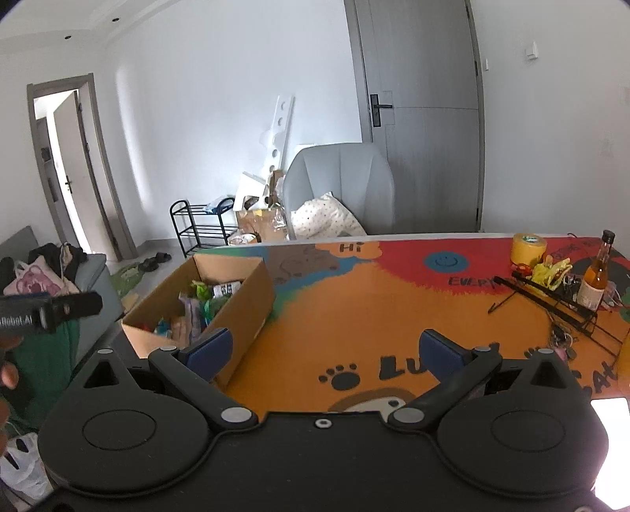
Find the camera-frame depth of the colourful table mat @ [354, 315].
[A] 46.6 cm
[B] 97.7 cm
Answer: [A]
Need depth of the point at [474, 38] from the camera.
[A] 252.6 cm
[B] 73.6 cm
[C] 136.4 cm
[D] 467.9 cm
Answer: [C]
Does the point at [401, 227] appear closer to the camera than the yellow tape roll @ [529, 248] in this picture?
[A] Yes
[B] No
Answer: [B]
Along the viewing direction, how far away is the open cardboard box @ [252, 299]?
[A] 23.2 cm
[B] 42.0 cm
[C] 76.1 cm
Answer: [B]
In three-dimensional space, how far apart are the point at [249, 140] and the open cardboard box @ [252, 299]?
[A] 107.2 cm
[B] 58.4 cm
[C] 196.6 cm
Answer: [C]
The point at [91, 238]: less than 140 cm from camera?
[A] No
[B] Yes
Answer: [A]
